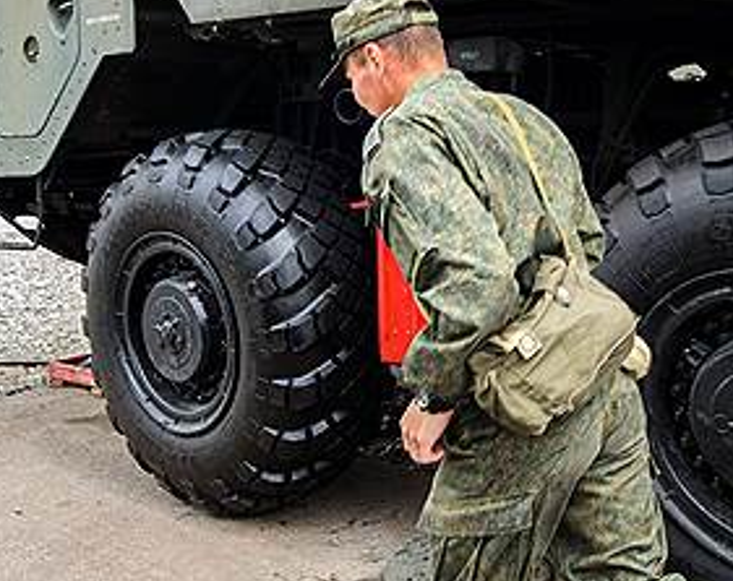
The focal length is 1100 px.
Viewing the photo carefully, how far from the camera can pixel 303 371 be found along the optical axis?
3507mm

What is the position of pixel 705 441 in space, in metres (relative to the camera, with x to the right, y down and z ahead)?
(0.79, 0.35, 2.55)

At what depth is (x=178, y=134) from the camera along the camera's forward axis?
482 centimetres

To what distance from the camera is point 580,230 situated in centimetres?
212

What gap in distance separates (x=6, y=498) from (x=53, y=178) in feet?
4.84

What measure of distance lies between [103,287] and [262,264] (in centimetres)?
81

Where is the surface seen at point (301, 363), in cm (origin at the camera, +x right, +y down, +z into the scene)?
(-20, 22, 350)

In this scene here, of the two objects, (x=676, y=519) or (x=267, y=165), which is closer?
(x=676, y=519)

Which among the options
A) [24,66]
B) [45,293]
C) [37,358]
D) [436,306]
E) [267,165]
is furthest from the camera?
[45,293]

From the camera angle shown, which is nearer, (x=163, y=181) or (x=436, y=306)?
(x=436, y=306)

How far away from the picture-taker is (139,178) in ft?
12.7

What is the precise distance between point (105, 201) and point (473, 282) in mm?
2559

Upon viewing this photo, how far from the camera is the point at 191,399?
388 centimetres

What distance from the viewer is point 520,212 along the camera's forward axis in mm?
1907

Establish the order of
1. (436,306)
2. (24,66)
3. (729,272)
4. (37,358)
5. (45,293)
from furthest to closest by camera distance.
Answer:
(45,293) > (37,358) > (24,66) > (729,272) > (436,306)

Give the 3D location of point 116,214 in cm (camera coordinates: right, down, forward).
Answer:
(-87, -27, 392)

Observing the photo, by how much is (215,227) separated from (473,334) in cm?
196

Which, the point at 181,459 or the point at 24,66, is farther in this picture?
the point at 24,66

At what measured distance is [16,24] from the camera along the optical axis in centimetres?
453

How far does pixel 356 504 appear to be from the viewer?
400 centimetres

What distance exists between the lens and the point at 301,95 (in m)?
4.35

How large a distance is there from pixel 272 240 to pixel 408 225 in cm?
173

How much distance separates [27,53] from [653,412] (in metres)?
3.03
